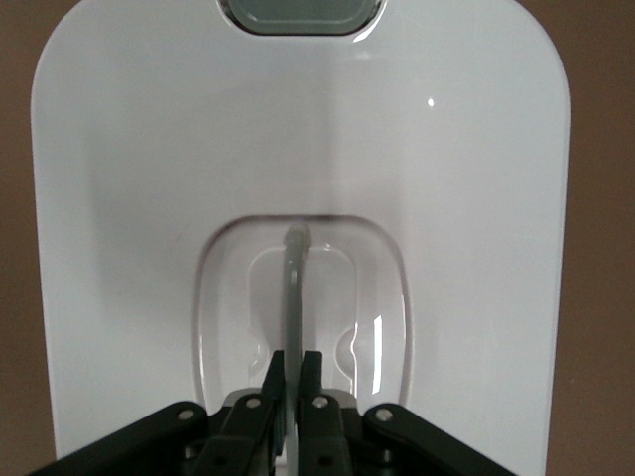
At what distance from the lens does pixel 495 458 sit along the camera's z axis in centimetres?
18.8

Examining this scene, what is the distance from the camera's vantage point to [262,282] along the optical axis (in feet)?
0.580

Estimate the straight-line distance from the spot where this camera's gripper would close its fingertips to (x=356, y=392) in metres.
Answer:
0.036

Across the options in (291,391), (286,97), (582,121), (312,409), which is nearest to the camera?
(312,409)

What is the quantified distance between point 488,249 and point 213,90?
0.459ft

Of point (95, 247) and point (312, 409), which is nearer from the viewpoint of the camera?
point (312, 409)

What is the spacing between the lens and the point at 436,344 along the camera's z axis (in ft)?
0.590

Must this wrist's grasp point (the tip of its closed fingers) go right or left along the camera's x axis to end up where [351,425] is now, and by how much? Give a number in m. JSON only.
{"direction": "right", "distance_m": 0.020}

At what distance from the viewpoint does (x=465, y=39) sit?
0.160 meters

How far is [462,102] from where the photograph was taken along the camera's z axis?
0.165 meters

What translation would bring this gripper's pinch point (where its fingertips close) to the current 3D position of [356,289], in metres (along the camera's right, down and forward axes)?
(0.027, -0.041, 0.014)

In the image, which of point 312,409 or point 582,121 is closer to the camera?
point 312,409

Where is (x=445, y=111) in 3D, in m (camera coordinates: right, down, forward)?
(0.054, -0.057, 0.166)

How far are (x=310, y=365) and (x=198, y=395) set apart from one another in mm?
71

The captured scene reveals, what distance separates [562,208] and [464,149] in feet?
0.178

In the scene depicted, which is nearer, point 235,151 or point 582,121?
point 235,151

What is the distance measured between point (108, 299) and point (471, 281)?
16.7 centimetres

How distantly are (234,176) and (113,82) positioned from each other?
0.063 m

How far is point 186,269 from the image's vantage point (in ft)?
0.579

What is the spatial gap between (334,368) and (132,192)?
123mm

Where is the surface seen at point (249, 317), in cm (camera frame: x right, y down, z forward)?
(-3.3, 3.5, 17.9)

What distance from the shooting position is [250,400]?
11.9 cm

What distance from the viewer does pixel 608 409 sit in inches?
13.23

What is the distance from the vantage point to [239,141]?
167 millimetres

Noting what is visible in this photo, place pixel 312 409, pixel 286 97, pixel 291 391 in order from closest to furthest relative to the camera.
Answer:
pixel 312 409, pixel 291 391, pixel 286 97

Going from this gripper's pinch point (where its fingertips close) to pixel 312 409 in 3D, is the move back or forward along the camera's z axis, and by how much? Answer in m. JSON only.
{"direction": "back", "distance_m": 0.049}

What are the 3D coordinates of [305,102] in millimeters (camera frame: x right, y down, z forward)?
(-7, -60, 164)
